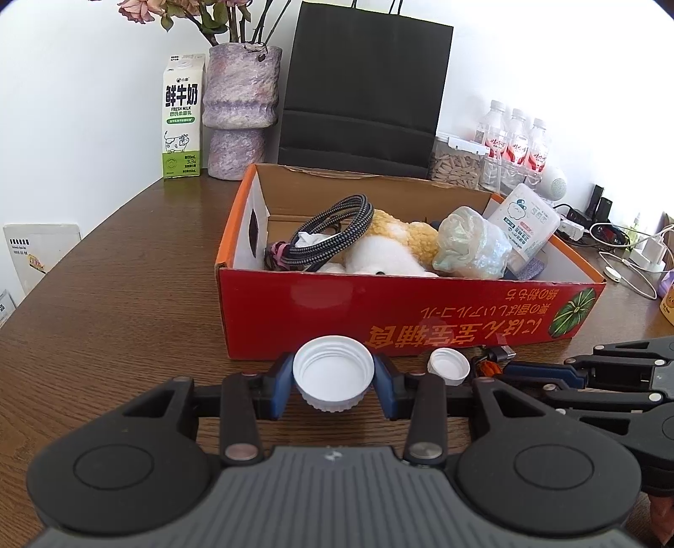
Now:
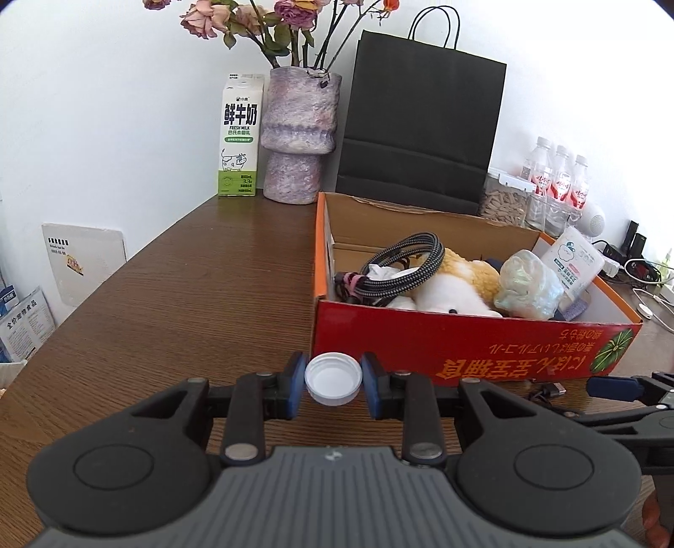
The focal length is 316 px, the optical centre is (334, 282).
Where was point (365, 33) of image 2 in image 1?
[304, 4]
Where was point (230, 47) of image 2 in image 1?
[167, 29]
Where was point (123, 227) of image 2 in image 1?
[78, 220]
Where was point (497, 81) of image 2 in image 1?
[444, 44]
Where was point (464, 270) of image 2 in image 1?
[398, 231]
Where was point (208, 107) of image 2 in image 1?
[151, 90]
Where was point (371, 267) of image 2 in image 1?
[300, 234]
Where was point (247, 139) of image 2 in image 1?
[189, 119]
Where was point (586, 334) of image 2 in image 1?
[538, 294]
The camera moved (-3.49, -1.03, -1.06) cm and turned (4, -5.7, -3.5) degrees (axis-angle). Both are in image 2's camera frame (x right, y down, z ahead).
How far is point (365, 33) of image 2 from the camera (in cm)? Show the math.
In image 1: (304, 4)
Lens distortion: too large to triangulate
Depth ≈ 39.4 cm
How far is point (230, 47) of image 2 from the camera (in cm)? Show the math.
In image 1: (167, 29)
Lens distortion: too large to triangulate
Depth ≈ 36.6 cm
